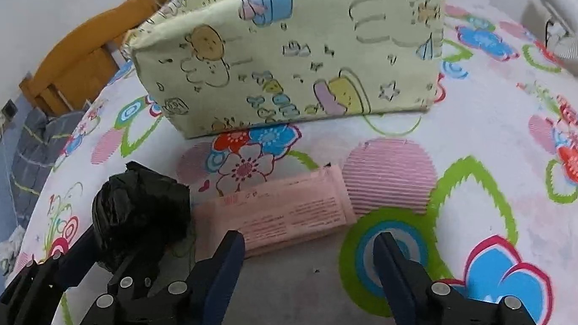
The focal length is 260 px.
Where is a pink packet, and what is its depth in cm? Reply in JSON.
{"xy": [279, 213], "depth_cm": 13.6}
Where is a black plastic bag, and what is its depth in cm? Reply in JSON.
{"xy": [140, 204], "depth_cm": 11.2}
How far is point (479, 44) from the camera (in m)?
0.223
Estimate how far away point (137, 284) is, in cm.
9.1
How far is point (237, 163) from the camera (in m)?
0.174
